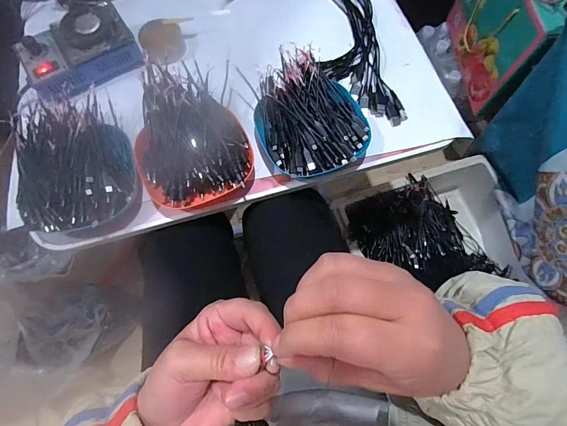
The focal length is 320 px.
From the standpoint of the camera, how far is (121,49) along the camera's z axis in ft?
1.532

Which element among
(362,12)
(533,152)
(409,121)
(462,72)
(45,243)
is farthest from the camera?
(462,72)

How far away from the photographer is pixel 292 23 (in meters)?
0.515

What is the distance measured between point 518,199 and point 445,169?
176 mm

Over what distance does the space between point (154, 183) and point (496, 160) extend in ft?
2.557

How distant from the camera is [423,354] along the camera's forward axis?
15.1 cm

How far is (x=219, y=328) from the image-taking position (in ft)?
0.747

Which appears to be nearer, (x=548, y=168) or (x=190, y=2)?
(x=190, y=2)

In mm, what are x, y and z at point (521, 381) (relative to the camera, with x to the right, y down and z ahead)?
(136, 96, 184)

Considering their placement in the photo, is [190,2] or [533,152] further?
[533,152]

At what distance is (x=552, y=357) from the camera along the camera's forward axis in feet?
0.608

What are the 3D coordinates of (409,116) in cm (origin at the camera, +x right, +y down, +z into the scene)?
(17.9, -13.6, 45.5)

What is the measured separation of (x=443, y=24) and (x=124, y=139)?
902 mm

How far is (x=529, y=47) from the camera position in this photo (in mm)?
618

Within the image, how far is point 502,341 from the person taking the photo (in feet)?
0.667

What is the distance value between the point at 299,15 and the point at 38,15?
17.07 inches

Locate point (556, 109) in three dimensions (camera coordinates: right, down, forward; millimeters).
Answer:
(501, -190, 591)

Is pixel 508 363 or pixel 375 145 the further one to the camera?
pixel 375 145

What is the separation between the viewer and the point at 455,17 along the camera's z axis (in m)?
0.841

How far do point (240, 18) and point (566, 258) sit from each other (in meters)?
0.759

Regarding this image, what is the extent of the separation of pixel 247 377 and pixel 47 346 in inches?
22.10

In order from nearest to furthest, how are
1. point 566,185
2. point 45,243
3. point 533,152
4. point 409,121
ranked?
1. point 45,243
2. point 409,121
3. point 566,185
4. point 533,152

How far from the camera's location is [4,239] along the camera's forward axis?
68.5 cm
